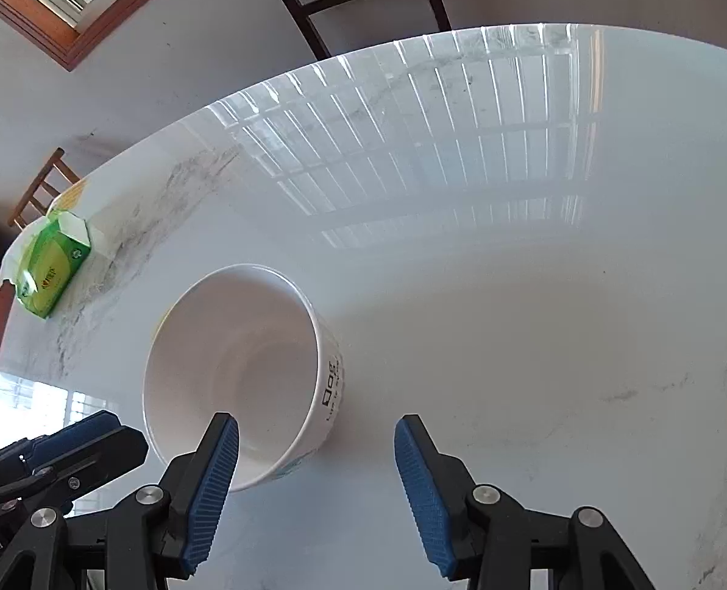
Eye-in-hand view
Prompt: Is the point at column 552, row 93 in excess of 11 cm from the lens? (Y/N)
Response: Y

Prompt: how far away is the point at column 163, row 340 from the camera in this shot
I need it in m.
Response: 0.191 m from the camera.

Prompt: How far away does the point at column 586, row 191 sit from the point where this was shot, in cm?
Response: 20.1 cm, roughly.

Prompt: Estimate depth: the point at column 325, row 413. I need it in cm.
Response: Looks like 15.2 cm.

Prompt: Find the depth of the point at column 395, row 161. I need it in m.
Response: The camera is 0.262 m from the point at column 395, row 161.

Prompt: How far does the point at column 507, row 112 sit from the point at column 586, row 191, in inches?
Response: 3.5 in or so.

